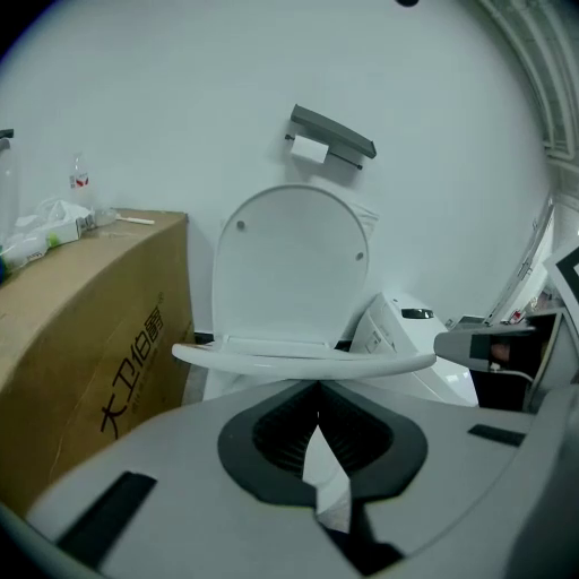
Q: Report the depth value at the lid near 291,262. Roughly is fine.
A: Around 362 millimetres
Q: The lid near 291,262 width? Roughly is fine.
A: Around 345 millimetres
